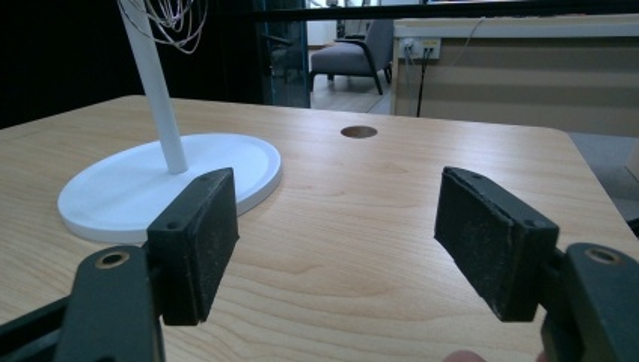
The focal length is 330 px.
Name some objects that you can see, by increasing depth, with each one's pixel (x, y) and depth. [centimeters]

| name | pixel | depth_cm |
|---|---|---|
| white metal stand | [116, 198] | 29.2 |
| white power outlet | [416, 46] | 139.9 |
| gray armchair | [366, 58] | 316.7 |

